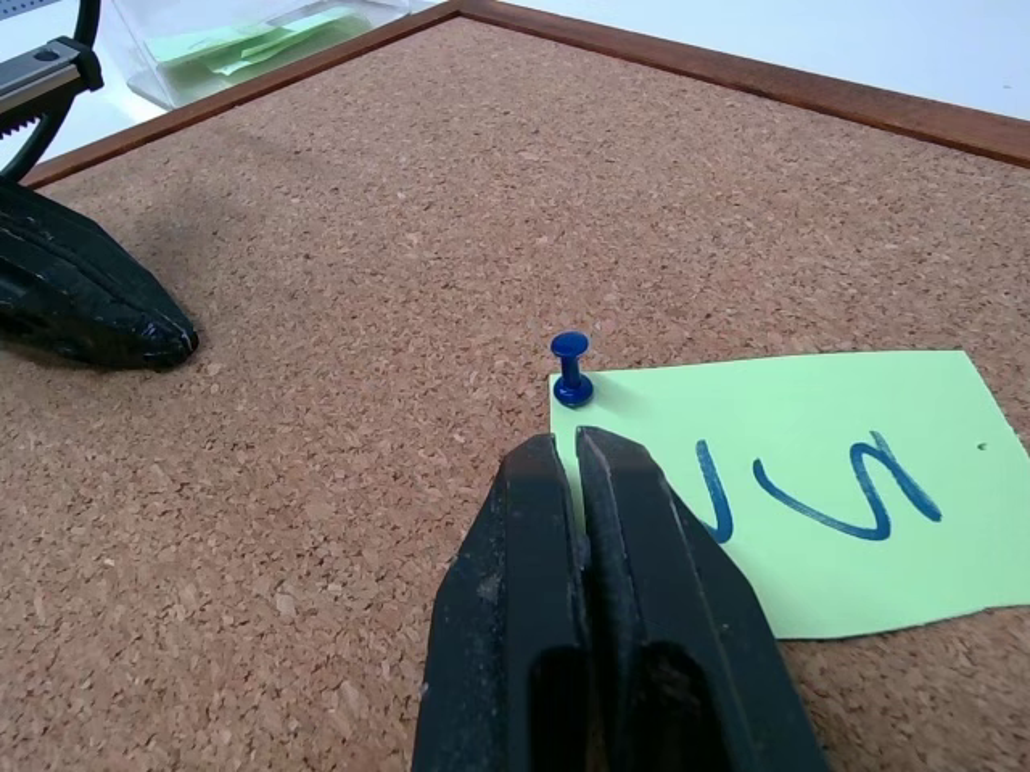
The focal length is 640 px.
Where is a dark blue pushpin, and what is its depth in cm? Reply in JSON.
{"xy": [572, 367], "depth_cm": 11.5}
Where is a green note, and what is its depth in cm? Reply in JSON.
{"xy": [805, 491], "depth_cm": 10.2}
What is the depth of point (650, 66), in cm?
22.8
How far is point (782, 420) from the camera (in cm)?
11.2
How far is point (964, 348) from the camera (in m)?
0.117
